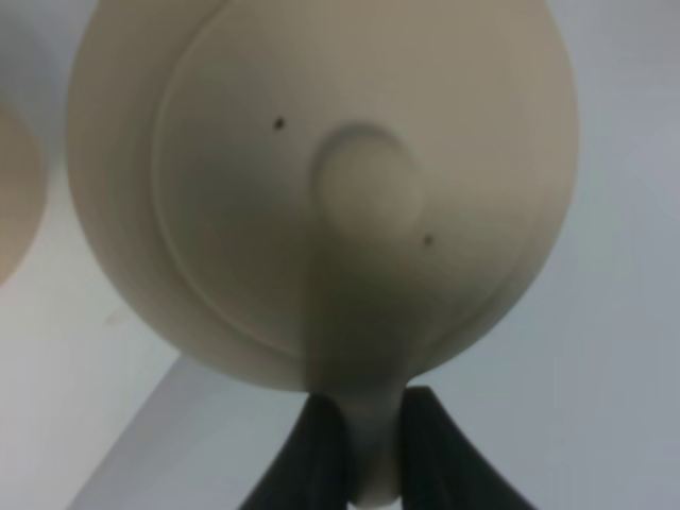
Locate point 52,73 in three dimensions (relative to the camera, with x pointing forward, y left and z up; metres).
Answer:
(0.174, 0.077, 0.050)

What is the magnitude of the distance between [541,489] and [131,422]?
0.826 feet

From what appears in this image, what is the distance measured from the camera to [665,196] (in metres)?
0.268

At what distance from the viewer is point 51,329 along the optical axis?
10.48 inches

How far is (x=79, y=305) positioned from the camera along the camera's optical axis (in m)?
0.267

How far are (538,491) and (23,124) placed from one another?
31.8 centimetres

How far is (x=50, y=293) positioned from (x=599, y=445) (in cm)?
27.4

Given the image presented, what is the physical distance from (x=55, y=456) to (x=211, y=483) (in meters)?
0.120

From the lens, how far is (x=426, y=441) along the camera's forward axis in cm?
9.5

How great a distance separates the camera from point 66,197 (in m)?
0.214

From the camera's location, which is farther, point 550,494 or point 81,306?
point 550,494

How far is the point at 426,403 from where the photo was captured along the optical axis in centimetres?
11.0

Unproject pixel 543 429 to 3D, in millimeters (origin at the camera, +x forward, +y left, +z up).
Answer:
(341, -109, -90)

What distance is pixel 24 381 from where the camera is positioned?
28.2cm

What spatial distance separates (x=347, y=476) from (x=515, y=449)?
27.2 cm

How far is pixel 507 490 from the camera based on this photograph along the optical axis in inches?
3.25

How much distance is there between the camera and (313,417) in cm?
10.4

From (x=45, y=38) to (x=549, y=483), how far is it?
1.073 feet

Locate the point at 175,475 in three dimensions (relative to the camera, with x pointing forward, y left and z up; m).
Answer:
(0.455, 0.114, -0.152)

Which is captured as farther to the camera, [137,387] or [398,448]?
[137,387]

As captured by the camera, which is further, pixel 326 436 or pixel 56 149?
pixel 56 149

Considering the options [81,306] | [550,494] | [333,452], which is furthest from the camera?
[550,494]

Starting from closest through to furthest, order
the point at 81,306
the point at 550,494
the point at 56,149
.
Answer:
the point at 56,149, the point at 81,306, the point at 550,494
